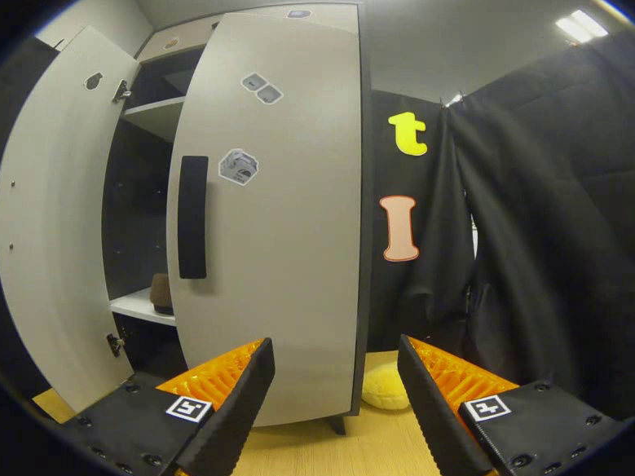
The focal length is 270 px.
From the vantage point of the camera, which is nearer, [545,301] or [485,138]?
[545,301]

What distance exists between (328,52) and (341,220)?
1.133 feet

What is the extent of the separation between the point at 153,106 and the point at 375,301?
1174 millimetres

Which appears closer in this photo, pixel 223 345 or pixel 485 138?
pixel 223 345

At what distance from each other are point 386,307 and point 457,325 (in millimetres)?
376

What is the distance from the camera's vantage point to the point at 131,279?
516 millimetres

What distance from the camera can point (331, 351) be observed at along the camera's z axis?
14.75 inches

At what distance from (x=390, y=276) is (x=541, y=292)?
68.2cm

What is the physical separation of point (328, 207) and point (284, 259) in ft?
0.34

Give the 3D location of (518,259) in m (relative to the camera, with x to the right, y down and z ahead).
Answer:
(0.744, 0.096, 0.752)

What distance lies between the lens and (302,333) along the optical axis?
36.6 cm

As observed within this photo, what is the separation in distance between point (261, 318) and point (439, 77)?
5.167 feet

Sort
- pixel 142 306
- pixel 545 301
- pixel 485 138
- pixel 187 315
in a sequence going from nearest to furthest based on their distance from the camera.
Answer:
1. pixel 187 315
2. pixel 142 306
3. pixel 545 301
4. pixel 485 138

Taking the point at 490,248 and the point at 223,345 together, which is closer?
the point at 223,345

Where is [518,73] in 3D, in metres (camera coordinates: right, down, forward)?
(0.855, -0.818, 0.639)

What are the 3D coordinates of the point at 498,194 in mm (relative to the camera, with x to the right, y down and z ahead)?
(760, -208, 892)

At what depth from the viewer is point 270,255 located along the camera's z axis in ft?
1.16

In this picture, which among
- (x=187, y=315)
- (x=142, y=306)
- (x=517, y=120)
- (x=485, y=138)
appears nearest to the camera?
(x=187, y=315)

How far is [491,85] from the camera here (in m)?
0.83

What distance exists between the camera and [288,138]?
1.145ft

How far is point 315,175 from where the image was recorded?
359 mm

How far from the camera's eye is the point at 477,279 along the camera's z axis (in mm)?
1016

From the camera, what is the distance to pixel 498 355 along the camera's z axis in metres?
0.74
